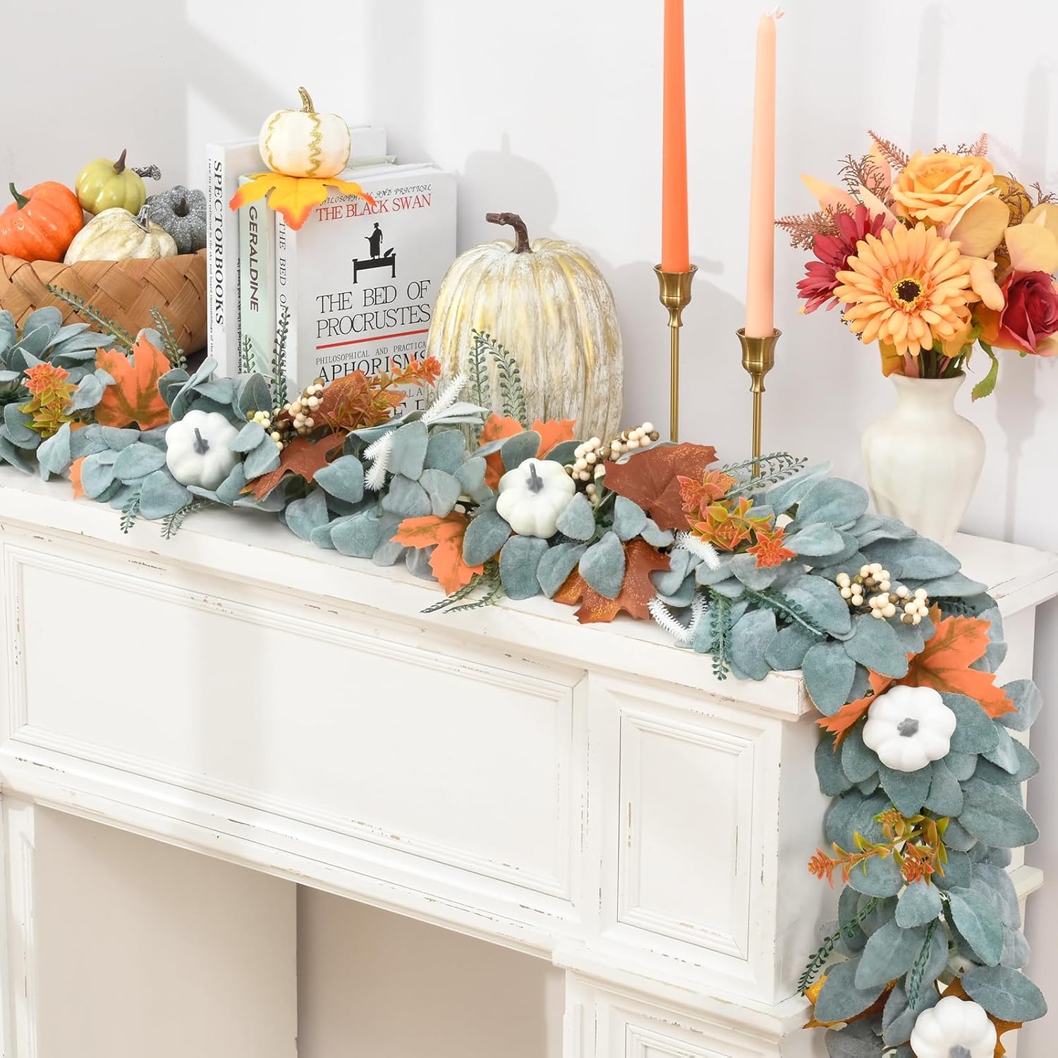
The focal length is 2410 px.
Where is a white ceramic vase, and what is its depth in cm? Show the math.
Location: (924, 457)
Edges: (922, 379), (926, 535)
Apparent size = √((926 - 922)² + (535 - 379)²) = 156 px
Actual size ≈ 11.7 cm
Distance from the camera = focal length · actual size / apparent size = 2410 · 11.7 / 156 = 180.8 cm
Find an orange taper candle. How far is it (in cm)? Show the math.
Location: (762, 192)
Edges: (759, 334), (771, 14)
Apparent size = √((771 - 759)² + (334 - 14)²) = 320 px
Actual size ≈ 24.0 cm
Distance from the camera = focal length · actual size / apparent size = 2410 · 24.0 / 320 = 180.8 cm
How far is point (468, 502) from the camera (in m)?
1.793
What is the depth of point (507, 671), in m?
1.765
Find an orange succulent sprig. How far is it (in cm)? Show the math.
Location: (896, 843)
Edges: (808, 865), (943, 839)
Apparent size = √((943 - 808)² + (865 - 839)²) = 137 px
Actual size ≈ 9.4 cm
Distance from the camera = focal length · actual size / apparent size = 2410 · 9.4 / 137 = 165.4 cm
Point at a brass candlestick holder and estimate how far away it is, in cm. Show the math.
Location: (675, 307)
Edges: (673, 440), (675, 273)
Apparent size = √((675 - 673)² + (440 - 273)²) = 167 px
Actual size ≈ 13.1 cm
Distance from the camera = focal length · actual size / apparent size = 2410 · 13.1 / 167 = 189.0 cm
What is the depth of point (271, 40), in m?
2.258
